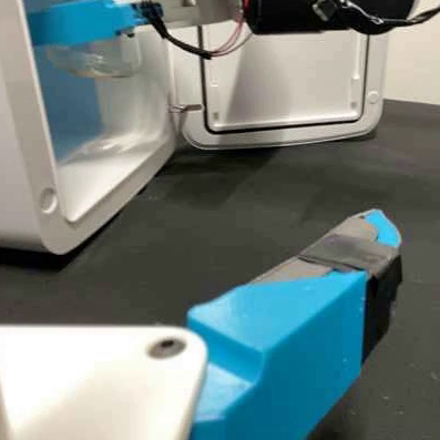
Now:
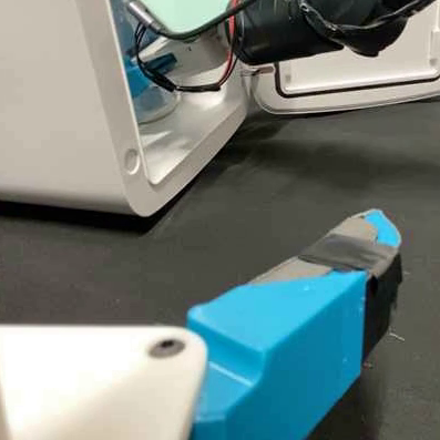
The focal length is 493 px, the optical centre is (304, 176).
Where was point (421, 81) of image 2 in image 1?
[343, 122]
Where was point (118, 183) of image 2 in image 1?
[31, 220]
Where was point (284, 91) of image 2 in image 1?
[212, 128]
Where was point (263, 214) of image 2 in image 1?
[182, 251]
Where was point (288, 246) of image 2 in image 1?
[204, 283]
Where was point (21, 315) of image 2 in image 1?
out of view
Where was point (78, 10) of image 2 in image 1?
out of view
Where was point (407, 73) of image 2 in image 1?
[330, 115]
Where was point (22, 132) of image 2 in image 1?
out of view
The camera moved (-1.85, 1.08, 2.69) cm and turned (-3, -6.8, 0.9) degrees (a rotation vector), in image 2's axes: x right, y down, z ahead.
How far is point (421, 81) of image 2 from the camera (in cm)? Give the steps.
Match in image 1: (343, 122)
Lens distortion: small
Corrected for the turn = (343, 122) rotated by (3, 6.8, -0.9) degrees = (402, 93)
Parallax in x = 402 - 421 = -19 px
Pixels from centre = 402 - 304 = 98 px
Depth = (focal length × move right - pixels from centre × move ahead) / parallax = (493 × (-1.85) - 98 × 2.69) / (-19) = (-912.05 - 263.62) / (-19) = -1175.67 / (-19) = 61.9 cm
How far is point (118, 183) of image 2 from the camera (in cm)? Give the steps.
Match in image 1: (31, 220)
Lens distortion: too large to triangulate
Depth by eye ≈ 36.3 cm
